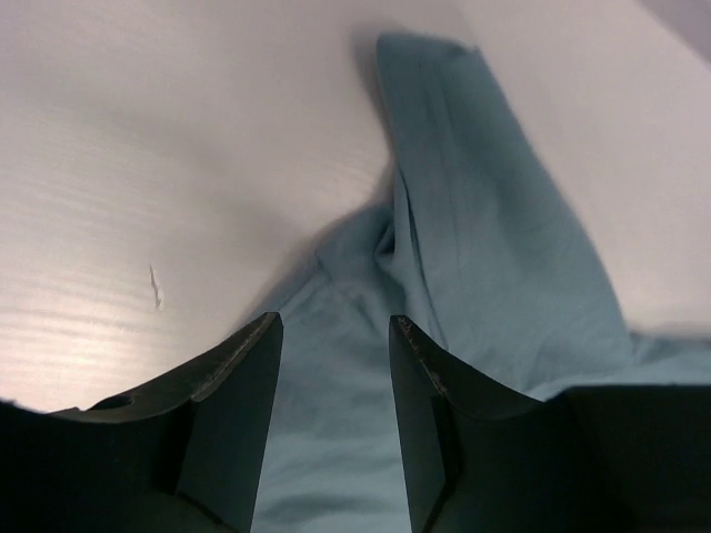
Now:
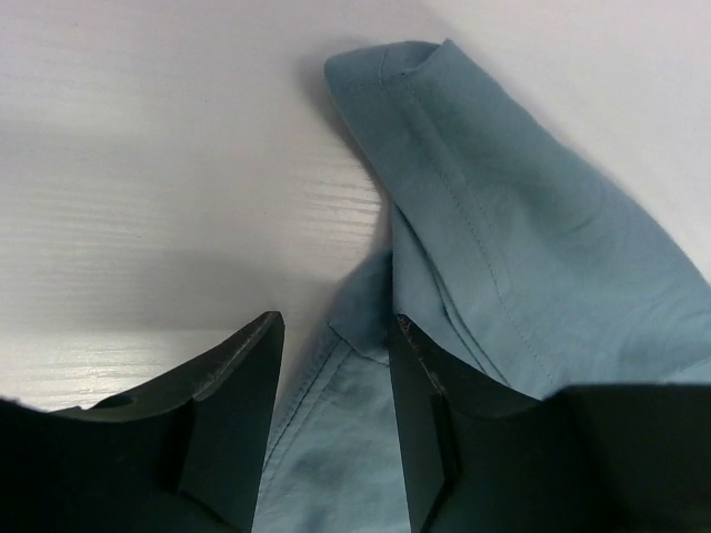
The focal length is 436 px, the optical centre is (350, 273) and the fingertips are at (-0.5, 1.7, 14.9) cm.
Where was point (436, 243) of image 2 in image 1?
[421, 208]
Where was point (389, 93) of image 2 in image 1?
[421, 75]
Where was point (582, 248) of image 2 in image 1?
[532, 249]
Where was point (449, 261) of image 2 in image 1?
[427, 226]
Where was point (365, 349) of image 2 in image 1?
[340, 281]
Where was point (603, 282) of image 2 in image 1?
[541, 285]
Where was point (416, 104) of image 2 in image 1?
[438, 89]
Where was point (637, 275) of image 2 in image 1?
[568, 288]
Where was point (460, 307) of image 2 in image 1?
[425, 267]
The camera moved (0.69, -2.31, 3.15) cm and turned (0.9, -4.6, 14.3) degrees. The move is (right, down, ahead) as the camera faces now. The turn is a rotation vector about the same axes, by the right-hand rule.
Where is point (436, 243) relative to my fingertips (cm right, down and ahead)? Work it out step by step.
In image 1: (421, 208)
Lens distortion: small
Corrected for the turn = (421, 208) rotated by (-0.9, 4.6, -14.3) degrees = (439, 194)
Disparity in y = 194 - 243 = -49 px
Pixels from centre = 194 - 273 = -79 px
Depth = (focal length * move down - pixels from centre * move ahead) / disparity = (436 * (-2.31) - (-79) * 3.15) / (-49) = (-1007.16 - (-248.85)) / (-49) = -758.31 / (-49) = 15.5 cm
Right of the camera = (x - centre x) * depth / focal length = (436 - 350) * 15.5 / 436 = 3.1 cm
Down from the camera = (y - centre y) * depth / focal length = (243 - 273) * 15.5 / 436 = -1.1 cm
Offset = (right, down, depth) - fingertips = (3.1, -1.1, 15.5) - (-0.5, 1.7, 14.9) = (3.6, -2.8, 0.6) cm
If I closed now, would that point be between the fingertips? no
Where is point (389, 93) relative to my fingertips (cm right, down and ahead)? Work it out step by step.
In image 1: (421, 75)
Lens distortion: small
Corrected for the turn = (421, 75) rotated by (-0.9, 4.6, -14.3) degrees = (406, 65)
Disparity in y = 65 - 93 = -28 px
Pixels from centre = 65 - 273 = -208 px
Depth = (focal length * move down - pixels from centre * move ahead) / disparity = (436 * (-2.31) - (-208) * 3.15) / (-28) = (-1007.16 - (-655.2)) / (-28) = -351.96 / (-28) = 12.6 cm
Right of the camera = (x - centre x) * depth / focal length = (389 - 350) * 12.6 / 436 = 1.1 cm
Down from the camera = (y - centre y) * depth / focal length = (93 - 273) * 12.6 / 436 = -5.2 cm
Offset = (right, down, depth) - fingertips = (1.1, -5.2, 12.6) - (-0.5, 1.7, 14.9) = (1.6, -6.9, -2.3) cm
If I closed now, would that point be between the fingertips? no
